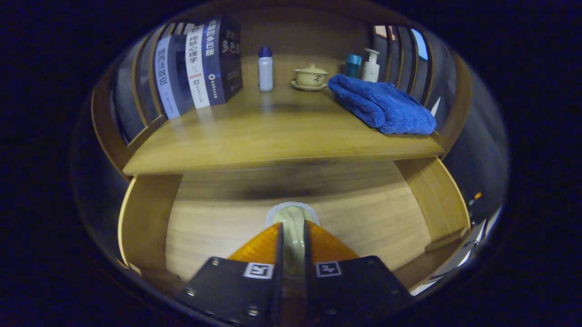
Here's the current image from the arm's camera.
- By how much does the camera's distance to the open drawer located at (363, 218) exceed its distance to the blue towel located at (382, 102)?
- About 2.6in.
- depth of point (411, 162)
- About 9.9in.
- nearer the camera? point (323, 106) or point (309, 169)
- Point (323, 106).
- Tell me the distance from the viewpoint to point (392, 239).
- About 7.4in.
- Guess how far point (183, 249) is from the lens.
- About 6.1in.
